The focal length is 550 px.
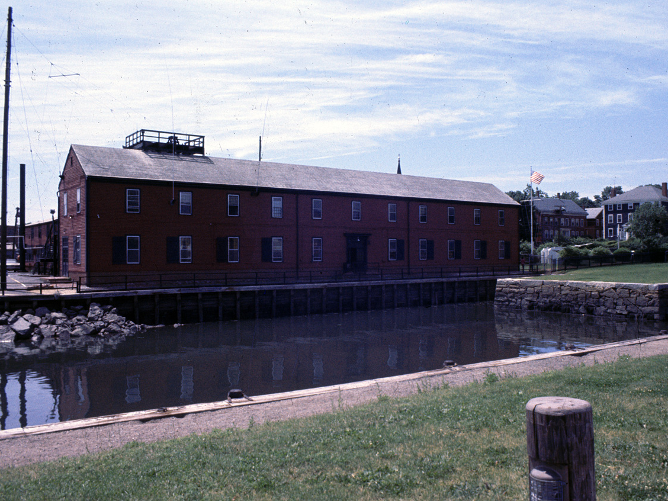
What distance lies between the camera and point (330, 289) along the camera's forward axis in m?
35.7

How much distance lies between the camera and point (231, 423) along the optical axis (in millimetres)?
9287

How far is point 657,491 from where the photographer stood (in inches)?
181

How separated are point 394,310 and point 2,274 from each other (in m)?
22.8

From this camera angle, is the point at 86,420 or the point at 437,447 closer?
the point at 437,447

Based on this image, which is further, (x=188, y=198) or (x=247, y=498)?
(x=188, y=198)

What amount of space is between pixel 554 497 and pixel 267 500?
298 cm

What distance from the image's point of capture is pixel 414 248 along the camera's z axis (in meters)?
44.9

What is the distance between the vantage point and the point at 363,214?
42.3m

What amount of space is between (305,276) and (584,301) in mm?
18020

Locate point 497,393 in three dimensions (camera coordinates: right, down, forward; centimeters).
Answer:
(274, 239, 914)

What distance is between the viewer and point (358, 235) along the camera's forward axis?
41.5 meters

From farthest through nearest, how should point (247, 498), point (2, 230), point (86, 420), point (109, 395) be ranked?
point (2, 230) → point (109, 395) → point (86, 420) → point (247, 498)

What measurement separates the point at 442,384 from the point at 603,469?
20.8ft

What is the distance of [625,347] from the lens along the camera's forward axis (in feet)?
50.9

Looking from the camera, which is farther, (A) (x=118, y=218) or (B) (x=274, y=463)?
(A) (x=118, y=218)

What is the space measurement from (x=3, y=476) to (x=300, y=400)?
17.9 ft

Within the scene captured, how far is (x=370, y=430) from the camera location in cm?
725

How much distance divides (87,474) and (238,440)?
1.86 m

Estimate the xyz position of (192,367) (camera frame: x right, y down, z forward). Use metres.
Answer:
(-4.85, 4.02, 19.14)

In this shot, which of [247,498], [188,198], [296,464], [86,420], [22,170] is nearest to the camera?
[247,498]

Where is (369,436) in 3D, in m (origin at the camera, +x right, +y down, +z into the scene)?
(0.45, 2.34, 6.95)

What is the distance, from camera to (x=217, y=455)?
21.9 ft
